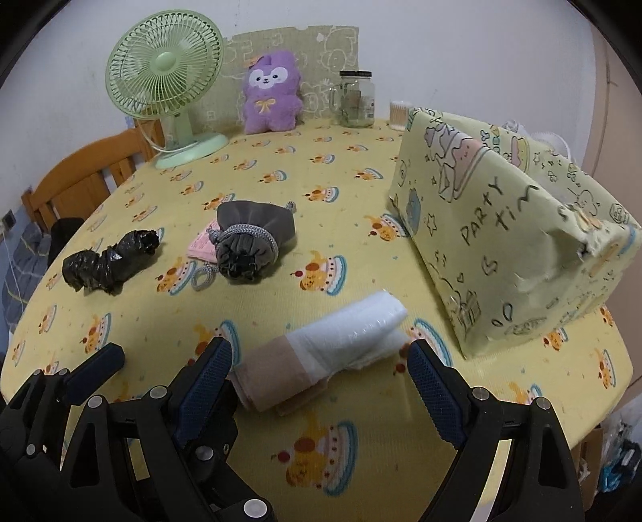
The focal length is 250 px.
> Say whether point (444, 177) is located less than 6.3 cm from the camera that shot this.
no
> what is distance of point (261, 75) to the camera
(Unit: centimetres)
41.2 cm
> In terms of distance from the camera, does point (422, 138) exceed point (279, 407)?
yes
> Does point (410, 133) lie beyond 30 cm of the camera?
no
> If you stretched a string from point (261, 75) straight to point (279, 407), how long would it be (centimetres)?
60.7 cm
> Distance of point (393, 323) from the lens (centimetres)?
12.2 cm
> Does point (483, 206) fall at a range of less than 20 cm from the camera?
yes
